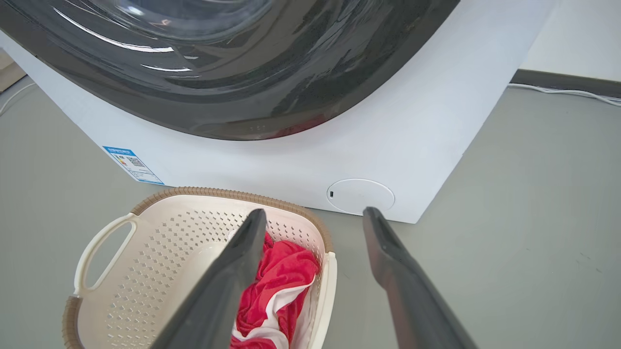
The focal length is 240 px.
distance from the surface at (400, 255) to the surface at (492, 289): 42.8 cm
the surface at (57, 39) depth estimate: 24.1 cm
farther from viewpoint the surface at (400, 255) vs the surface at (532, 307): the surface at (532, 307)
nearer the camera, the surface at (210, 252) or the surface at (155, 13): the surface at (155, 13)
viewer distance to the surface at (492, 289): 38.3 cm
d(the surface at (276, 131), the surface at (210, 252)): 28.3 cm
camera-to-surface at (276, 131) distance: 27.9 cm
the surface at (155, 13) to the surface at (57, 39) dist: 12.0 cm
